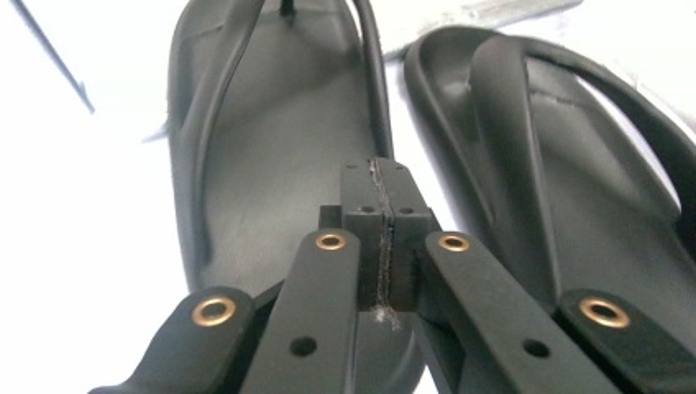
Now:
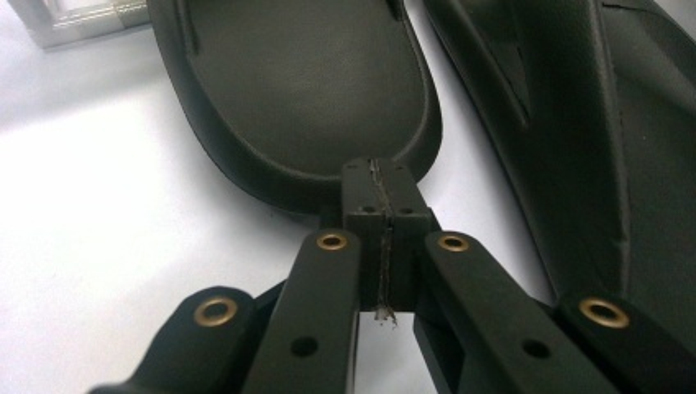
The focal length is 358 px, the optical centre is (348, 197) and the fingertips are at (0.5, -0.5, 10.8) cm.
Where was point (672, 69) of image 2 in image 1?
[612, 161]
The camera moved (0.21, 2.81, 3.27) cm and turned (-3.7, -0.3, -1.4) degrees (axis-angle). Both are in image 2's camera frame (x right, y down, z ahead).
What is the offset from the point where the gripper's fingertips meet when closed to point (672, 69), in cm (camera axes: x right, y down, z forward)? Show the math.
In image 1: (612, 161)
Lens distortion: small
Without the rotation = (612, 161) rotated by (3.7, 0.3, 1.4) degrees = (618, 144)
Parallax in y = 144 − 69 = 75 px
Pixels from centre = 144 − 197 = -53 px
Depth = (focal length × move down − pixels from centre × move ahead) / parallax = (358 × 2.81 − (-53) × 3.27) / 75 = (1005.98 − (-173.31)) / 75 = 1179.29 / 75 = 15.7 cm
Right of the camera ≈ 14.4 cm
Down from the camera ≈ -5.7 cm
From the fingertips = (right, down, depth) − fingertips = (14.4, -5.7, 15.7) − (0.5, -0.5, 10.8) = (13.9, -5.2, 4.9) cm
Between the fingers? no
